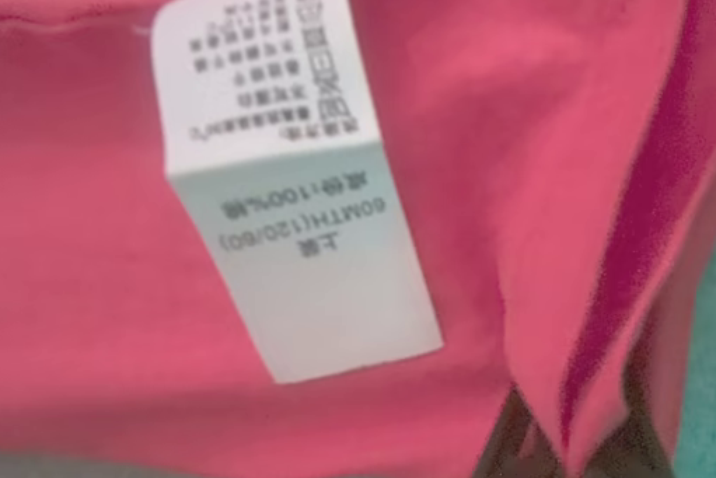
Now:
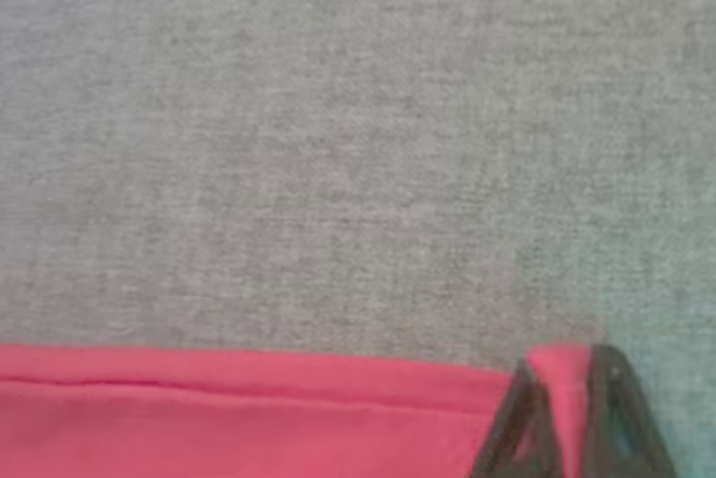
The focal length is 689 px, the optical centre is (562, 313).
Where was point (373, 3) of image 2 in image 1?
out of view
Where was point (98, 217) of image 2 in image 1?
out of view
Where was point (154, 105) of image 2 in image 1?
out of view
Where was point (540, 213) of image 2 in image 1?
out of view
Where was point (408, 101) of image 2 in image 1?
out of view
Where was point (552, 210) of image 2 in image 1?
out of view
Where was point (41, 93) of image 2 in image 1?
out of view
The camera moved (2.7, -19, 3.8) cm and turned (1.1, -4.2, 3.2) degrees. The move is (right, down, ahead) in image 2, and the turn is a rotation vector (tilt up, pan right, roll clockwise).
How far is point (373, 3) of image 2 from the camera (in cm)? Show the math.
In image 1: out of view, so can't triangulate
Estimated depth ≈ 12.4 cm
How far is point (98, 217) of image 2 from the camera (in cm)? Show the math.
In image 1: out of view, so can't triangulate
Estimated depth ≈ 12.2 cm
